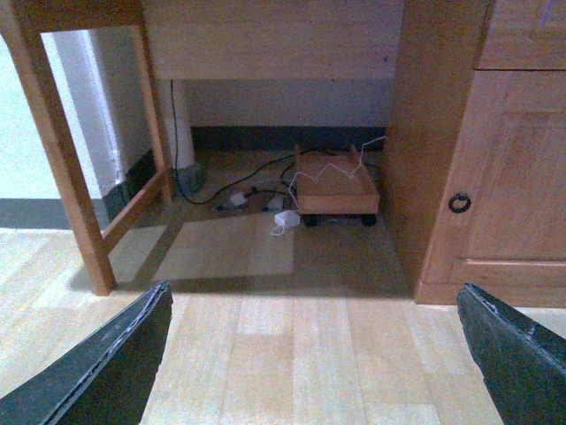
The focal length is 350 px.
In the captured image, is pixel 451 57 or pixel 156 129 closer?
pixel 451 57

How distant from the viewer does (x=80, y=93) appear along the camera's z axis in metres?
0.917

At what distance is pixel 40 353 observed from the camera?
71.7cm

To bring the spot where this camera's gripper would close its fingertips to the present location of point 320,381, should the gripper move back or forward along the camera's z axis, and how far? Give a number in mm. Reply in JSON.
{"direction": "forward", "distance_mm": 564}

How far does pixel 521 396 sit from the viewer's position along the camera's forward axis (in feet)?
0.254

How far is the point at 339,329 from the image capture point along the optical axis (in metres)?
0.770

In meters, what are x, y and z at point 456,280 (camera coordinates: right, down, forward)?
(0.390, 0.143, 0.788)

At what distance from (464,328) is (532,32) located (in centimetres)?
65.3

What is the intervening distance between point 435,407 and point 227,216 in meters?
0.800

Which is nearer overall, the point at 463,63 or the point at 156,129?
the point at 463,63

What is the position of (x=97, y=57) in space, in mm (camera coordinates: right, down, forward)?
(-494, -424, 928)

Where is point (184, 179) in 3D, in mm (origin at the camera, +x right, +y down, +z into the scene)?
(-362, -137, 1288)

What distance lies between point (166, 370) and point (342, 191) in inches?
28.69

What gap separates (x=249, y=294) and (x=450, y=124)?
0.578 metres

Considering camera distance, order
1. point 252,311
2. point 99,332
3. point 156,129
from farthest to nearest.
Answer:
point 156,129, point 252,311, point 99,332

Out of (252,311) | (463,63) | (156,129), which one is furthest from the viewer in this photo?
(156,129)

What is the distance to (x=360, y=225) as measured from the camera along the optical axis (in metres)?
1.128

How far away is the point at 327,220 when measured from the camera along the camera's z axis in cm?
115.4

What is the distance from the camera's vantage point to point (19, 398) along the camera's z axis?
0.060m

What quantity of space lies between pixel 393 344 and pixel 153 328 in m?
0.736

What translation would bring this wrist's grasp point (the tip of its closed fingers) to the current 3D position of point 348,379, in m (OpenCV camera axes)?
(0.116, 0.286, 0.564)

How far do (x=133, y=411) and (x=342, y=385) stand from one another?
0.651 m

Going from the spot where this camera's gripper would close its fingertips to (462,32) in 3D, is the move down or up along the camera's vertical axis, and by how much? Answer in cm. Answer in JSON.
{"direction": "up", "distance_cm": 34.9}

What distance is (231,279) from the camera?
913 millimetres

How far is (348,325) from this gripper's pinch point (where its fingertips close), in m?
0.727

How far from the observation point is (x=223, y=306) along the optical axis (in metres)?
0.831

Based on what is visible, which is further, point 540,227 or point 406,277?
point 406,277
